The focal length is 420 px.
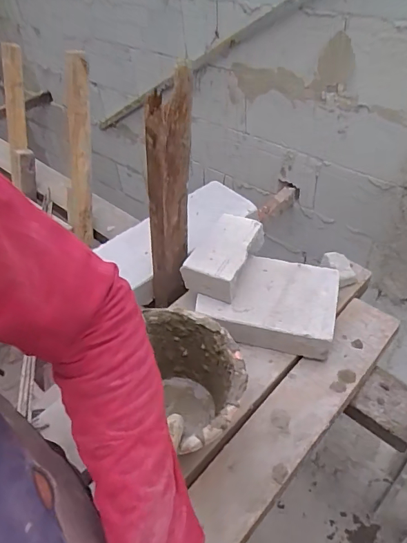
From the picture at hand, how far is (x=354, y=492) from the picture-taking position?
7.748 feet

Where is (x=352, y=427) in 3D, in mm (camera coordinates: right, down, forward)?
(739, 777, 2080)

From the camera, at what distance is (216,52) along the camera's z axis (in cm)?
131.1

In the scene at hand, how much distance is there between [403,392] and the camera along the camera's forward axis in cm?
88.5

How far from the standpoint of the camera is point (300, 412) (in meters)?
0.79

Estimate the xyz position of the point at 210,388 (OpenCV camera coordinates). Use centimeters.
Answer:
(1.4, 22.4, 80.2)

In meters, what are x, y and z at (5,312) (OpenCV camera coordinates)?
(-0.120, 0.025, 0.252)

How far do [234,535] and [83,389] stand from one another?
0.48 meters

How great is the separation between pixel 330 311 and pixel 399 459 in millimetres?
1454

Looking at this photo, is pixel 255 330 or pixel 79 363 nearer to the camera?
pixel 79 363

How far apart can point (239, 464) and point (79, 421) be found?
0.49 metres

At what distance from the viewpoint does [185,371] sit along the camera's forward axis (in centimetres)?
82.6

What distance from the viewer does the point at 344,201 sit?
4.372ft

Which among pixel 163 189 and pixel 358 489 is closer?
pixel 163 189

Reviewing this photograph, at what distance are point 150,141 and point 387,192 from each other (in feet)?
2.53

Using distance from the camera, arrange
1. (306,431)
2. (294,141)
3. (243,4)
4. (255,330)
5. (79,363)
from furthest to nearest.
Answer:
(294,141) > (243,4) > (255,330) > (306,431) > (79,363)

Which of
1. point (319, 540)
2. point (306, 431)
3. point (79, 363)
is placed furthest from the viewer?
point (319, 540)

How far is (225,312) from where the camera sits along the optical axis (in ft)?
2.86

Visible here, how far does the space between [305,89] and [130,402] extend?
112.7 cm

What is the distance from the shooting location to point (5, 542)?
0.29 meters

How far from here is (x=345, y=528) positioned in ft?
7.63

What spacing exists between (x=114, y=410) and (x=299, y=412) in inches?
21.90

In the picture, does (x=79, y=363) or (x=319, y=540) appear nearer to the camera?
(x=79, y=363)
